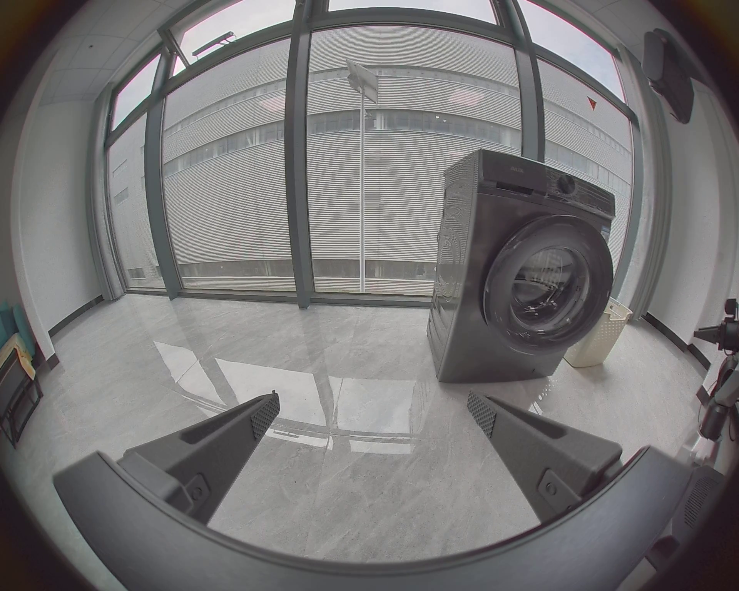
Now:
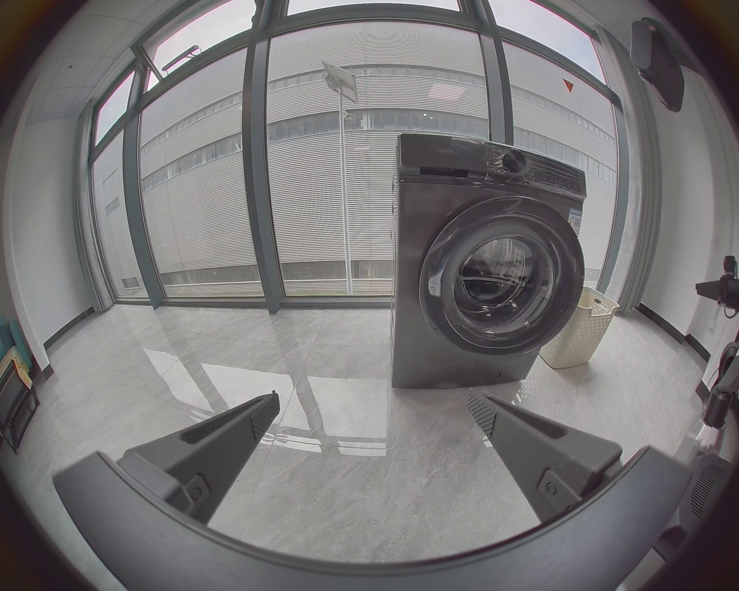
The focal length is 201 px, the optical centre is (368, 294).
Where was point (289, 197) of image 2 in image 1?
[327, 193]
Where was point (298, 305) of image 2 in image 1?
[329, 301]
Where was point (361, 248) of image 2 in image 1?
[397, 248]
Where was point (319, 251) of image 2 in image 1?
[354, 248]
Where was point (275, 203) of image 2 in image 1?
[307, 199]
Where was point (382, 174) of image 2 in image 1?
[422, 177]
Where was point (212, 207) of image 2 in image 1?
[243, 198]
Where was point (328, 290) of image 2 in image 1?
[359, 287]
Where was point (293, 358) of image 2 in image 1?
[334, 354]
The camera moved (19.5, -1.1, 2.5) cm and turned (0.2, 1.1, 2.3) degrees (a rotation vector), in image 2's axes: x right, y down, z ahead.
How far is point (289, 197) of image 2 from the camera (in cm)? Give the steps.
Same point in image 1: (327, 193)
Lens distortion: too large to triangulate
Depth ≈ 116.5 cm
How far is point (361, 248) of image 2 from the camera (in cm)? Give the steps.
Same point in image 1: (397, 248)
Lens distortion: small
With the camera's turn undone = (397, 248) rotated by (-0.2, -1.1, -2.3) degrees = (391, 248)
Parallax in x = 391 − 361 = 30 px
Pixels from centre = 391 − 368 = 23 px
Depth = (focal length × move right − pixels from centre × move ahead) ÷ parallax = (201 × 19.5 − 23 × 2.5) ÷ 30 = (3919.5 − 57.5) ÷ 30 = 3862 ÷ 30 = 128.7 cm
